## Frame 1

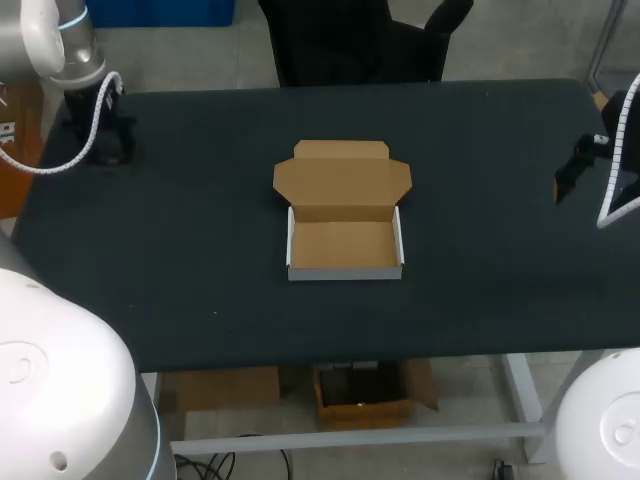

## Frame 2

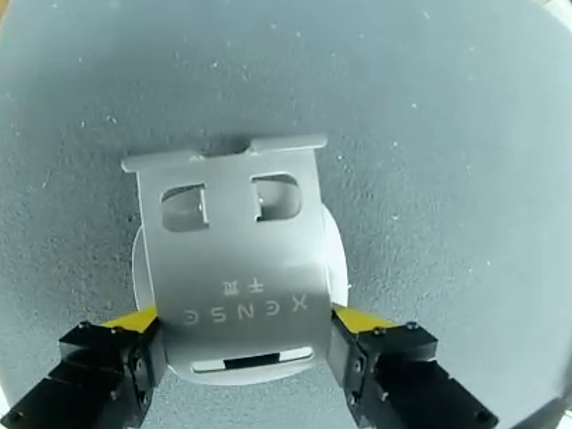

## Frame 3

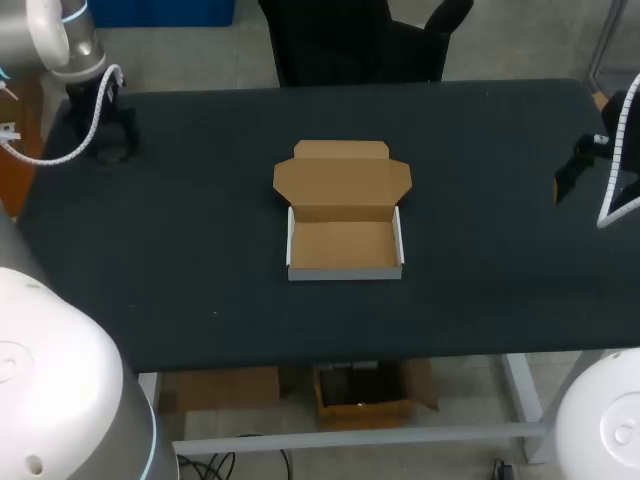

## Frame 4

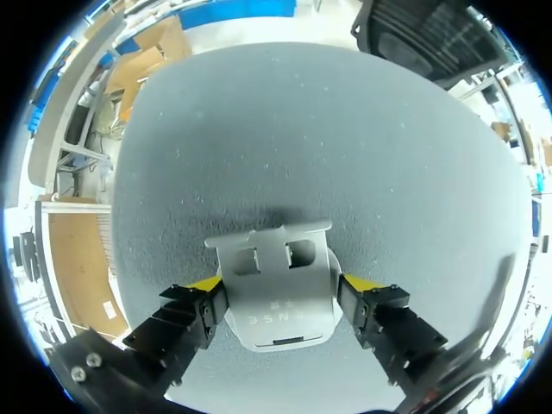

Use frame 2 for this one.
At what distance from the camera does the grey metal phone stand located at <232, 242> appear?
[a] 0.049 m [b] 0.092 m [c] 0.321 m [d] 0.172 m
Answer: b
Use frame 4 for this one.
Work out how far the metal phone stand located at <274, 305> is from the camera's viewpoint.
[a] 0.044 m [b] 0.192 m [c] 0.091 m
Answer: c
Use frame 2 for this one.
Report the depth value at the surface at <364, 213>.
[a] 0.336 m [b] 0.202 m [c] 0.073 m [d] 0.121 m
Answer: d
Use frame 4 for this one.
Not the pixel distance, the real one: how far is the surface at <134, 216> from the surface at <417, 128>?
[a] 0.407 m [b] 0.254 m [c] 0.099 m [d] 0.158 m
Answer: b
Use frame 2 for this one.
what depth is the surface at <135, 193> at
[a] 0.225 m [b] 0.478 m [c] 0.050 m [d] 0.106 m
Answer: d
